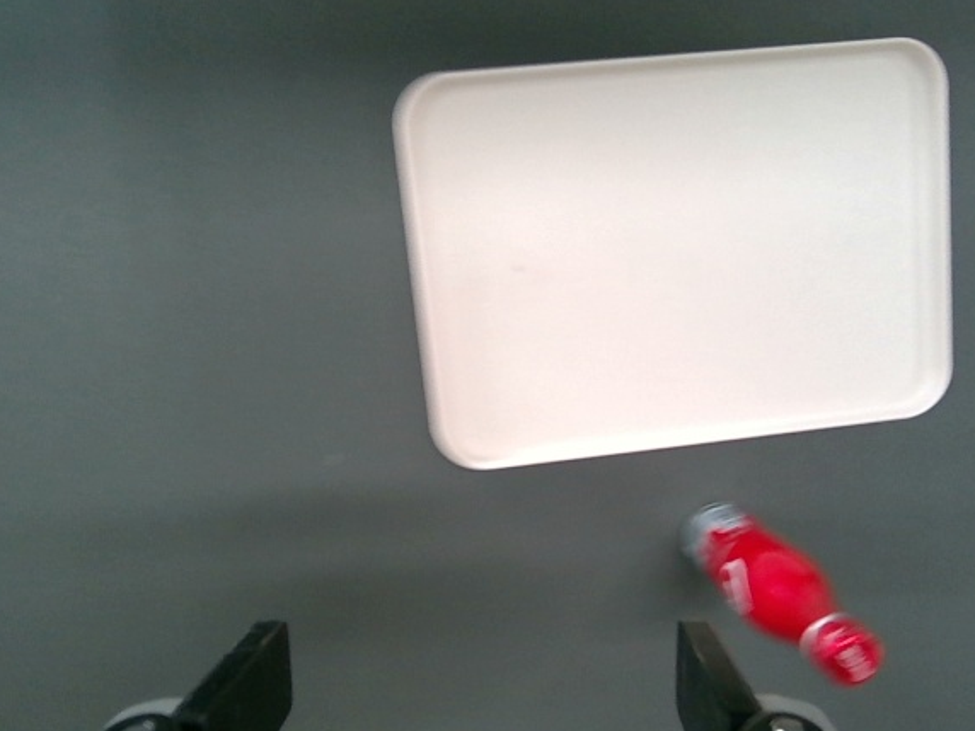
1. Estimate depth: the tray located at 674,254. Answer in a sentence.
The tray located at 674,254 appears at a camera distance of 0.462 m.
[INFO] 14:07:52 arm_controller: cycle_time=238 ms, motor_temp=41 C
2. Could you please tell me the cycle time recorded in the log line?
238 ms
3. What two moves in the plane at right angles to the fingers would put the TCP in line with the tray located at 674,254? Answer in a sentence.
Before approaching the tray located at 674,254, the arm must first move 0.118 m to the right and 0.120 m up.
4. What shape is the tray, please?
A rectangle with rounded corners
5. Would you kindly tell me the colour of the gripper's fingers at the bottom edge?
Black
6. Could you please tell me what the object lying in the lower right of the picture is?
A bottle
